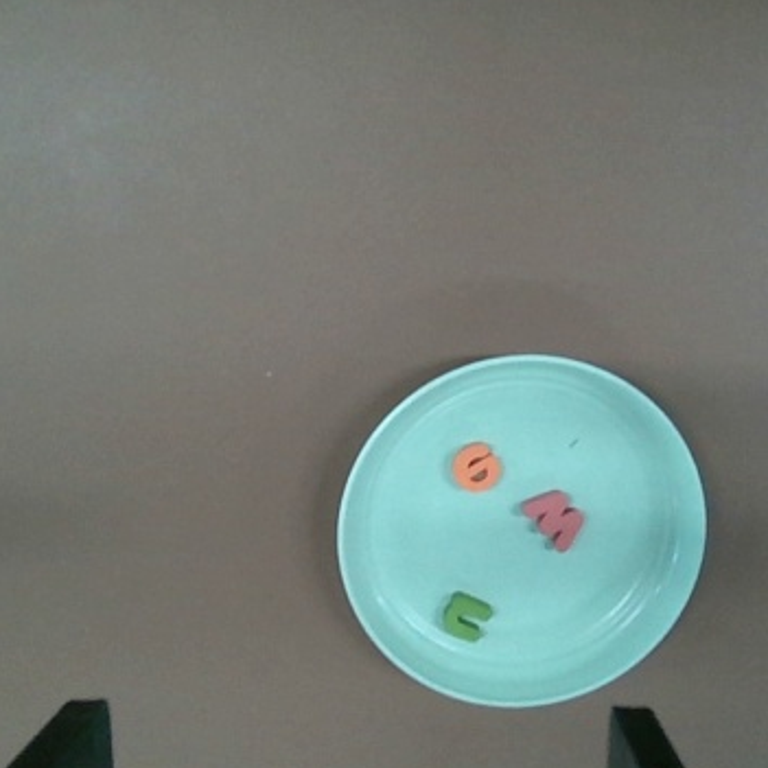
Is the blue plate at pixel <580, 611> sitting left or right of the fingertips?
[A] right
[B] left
[A]
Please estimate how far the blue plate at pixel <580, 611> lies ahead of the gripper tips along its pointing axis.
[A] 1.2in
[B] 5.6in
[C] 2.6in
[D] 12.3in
[D]
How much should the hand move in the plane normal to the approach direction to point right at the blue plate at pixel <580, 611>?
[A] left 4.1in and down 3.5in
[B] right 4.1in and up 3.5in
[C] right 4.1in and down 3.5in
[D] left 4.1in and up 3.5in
[C]
